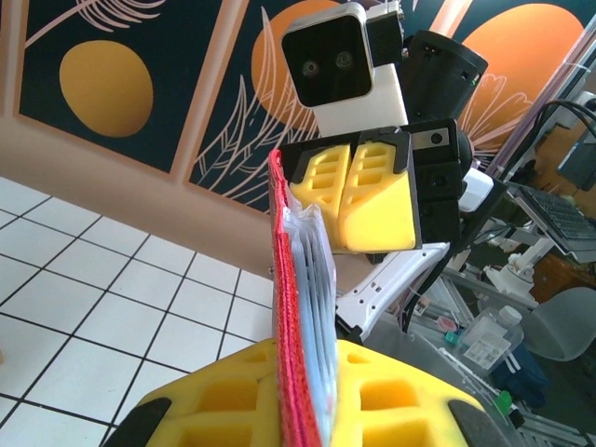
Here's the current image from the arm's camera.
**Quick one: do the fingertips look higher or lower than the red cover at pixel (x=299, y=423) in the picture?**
higher

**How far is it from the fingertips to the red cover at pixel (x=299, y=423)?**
36 millimeters

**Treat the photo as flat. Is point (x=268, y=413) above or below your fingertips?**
below

